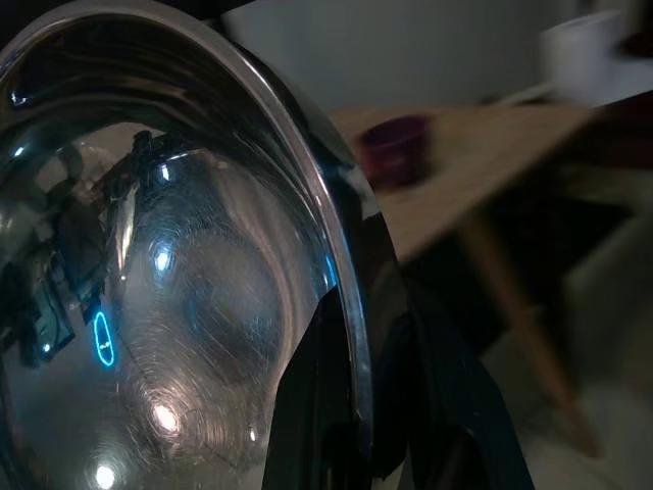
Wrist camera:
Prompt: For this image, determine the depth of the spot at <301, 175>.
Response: About 6.6 cm

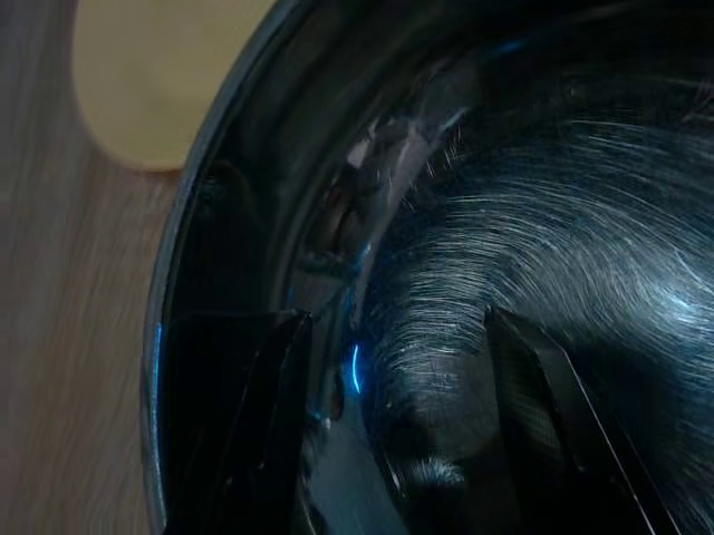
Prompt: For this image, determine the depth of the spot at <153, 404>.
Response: About 9.1 cm

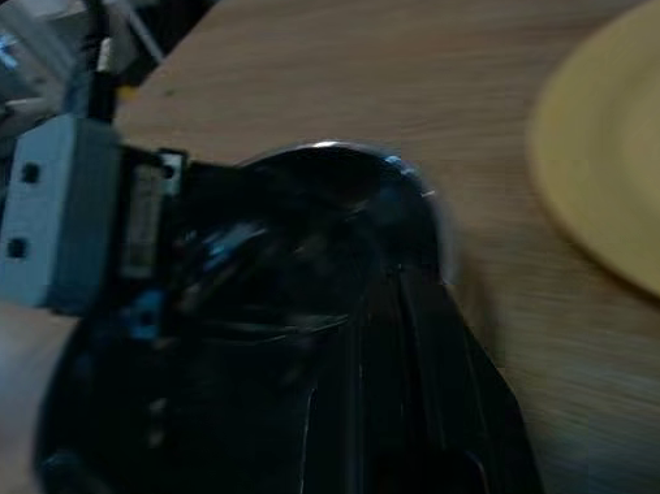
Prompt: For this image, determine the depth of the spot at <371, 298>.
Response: About 8.5 cm

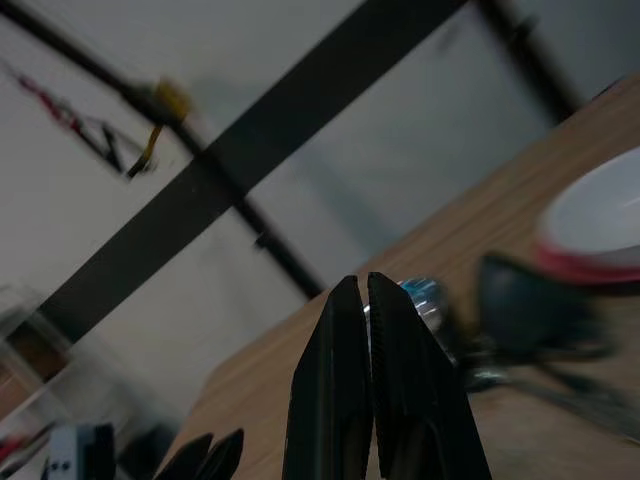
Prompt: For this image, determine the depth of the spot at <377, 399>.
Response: About 7.0 cm

